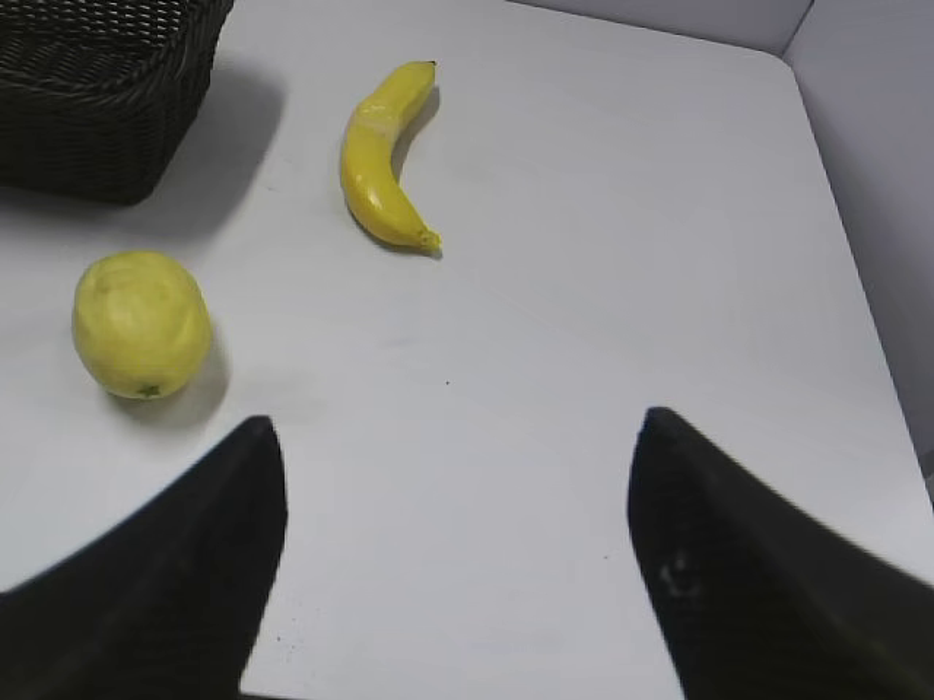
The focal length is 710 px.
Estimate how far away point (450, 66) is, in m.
0.624
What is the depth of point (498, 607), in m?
0.334
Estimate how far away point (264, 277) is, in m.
0.453
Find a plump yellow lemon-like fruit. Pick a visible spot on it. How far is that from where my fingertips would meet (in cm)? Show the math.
Where the fingertips would meet: at (463, 473), depth ≈ 12.1 cm
Plump yellow lemon-like fruit: at (142, 323), depth ≈ 35.2 cm
Forward = object depth - fingertip depth = 35.2 - 12.1 = 23.1 cm
Right of the fingertips ≈ -15.9 cm
Down from the fingertips ≈ -2.6 cm
Total distance = √(forward² + right² + down²) = √(23.1² + (-15.9)² + (-2.6)²) = 28.2 cm
